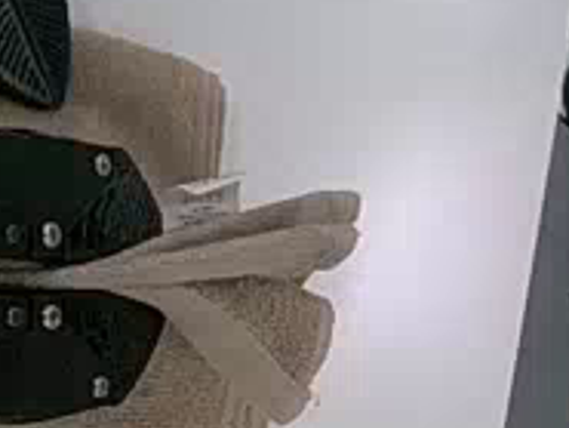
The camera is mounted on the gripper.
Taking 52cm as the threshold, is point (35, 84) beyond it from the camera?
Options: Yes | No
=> No
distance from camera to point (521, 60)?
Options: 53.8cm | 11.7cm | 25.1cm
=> 53.8cm
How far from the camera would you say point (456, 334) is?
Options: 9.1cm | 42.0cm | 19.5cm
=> 42.0cm
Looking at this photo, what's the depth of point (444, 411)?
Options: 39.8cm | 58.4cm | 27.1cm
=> 39.8cm
